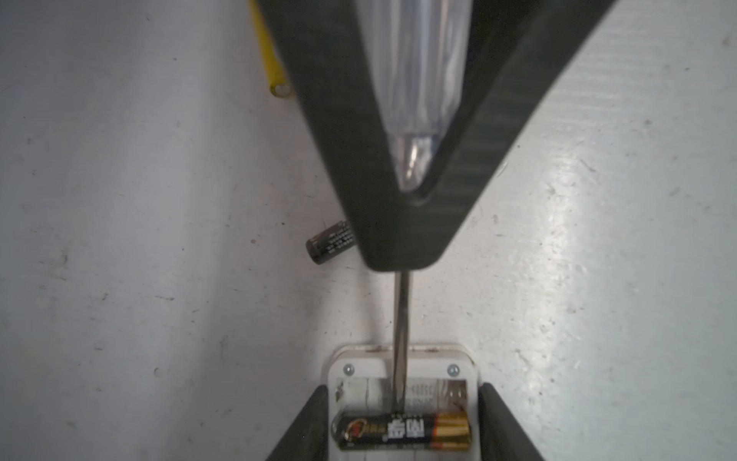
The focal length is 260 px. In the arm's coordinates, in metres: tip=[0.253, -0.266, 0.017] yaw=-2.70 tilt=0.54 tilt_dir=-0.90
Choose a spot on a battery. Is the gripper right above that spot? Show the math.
Battery: pixel (436, 431)
Going straight down, the gripper lands at: (394, 398)
Offset right in the picture ≈ 0.015 m
Offset up in the picture ≈ -0.007 m
Picture right, in the arm's axes = (cos(yaw), sin(yaw)) = (cos(-2.70), sin(-2.70)) = (-0.904, -0.427)
Picture up, in the arm's axes = (-sin(yaw), cos(yaw)) = (0.427, -0.904)
Move = offset right × picture right + offset up × picture up = 0.015 × (-0.904, -0.427) + (-0.007) × (0.427, -0.904) = (-0.017, 0.000) m
Goal = tip + move = (0.253, -0.266) + (-0.017, 0.000) = (0.236, -0.266) m
Distance to move = √((-0.017)² + 0.000²) = 0.017 m
Lined up (within 0.02 m)? 0.017 < 0.02, so yes
